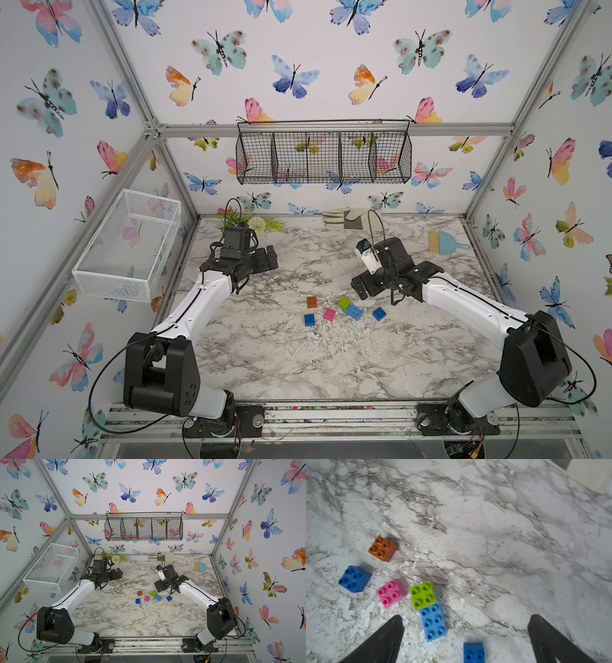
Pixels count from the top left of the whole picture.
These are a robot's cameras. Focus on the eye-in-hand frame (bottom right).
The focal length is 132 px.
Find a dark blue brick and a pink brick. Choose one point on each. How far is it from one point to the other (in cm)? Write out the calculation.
Dark blue brick: pixel (474, 654), depth ≈ 19.4 cm
Pink brick: pixel (391, 592), depth ≈ 20.9 cm
Offset in the image plane ≈ 15.2 cm
Depth offset = 20.9 − 19.4 = 1.5 cm
Straight-line distance = √(offset in the image plane² + depth offset²) = √(15.2² + 1.5²) = 15.3 cm
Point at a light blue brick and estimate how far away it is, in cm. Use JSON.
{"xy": [433, 621], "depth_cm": 20.2}
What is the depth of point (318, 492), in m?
0.26
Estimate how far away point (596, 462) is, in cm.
27.7
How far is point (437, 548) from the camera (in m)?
0.24
